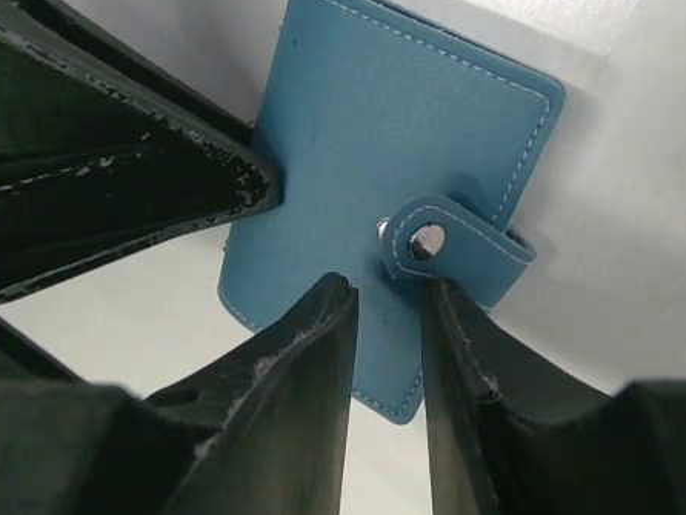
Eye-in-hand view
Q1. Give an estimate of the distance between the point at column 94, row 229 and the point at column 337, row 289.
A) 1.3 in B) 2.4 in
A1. B

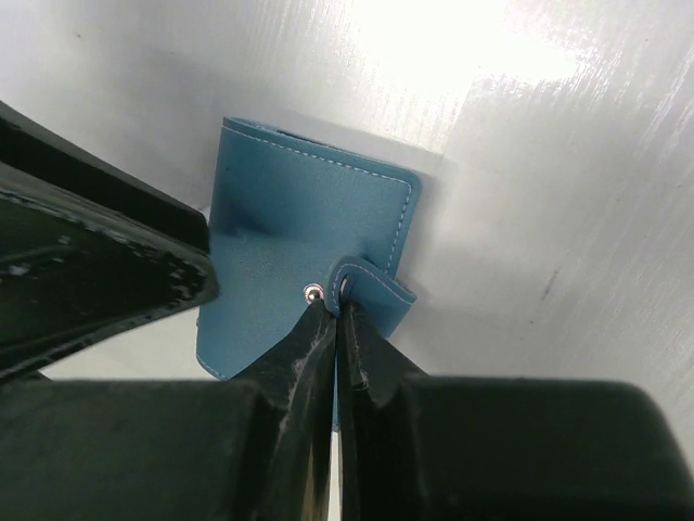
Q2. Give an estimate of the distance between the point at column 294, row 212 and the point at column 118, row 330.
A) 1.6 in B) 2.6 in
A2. B

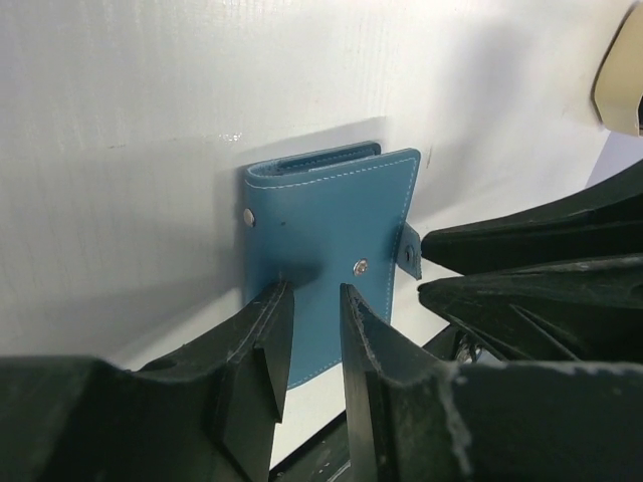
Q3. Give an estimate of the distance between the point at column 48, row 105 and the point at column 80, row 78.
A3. 0.4 in

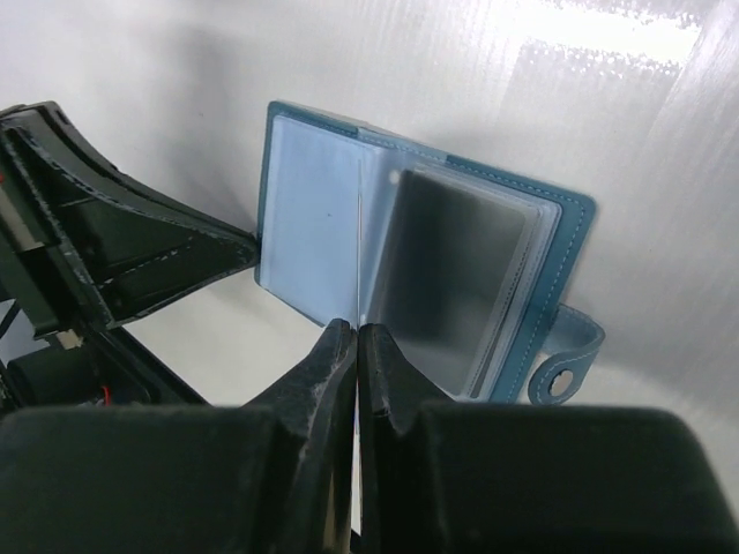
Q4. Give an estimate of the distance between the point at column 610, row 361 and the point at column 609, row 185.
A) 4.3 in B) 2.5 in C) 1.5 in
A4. B

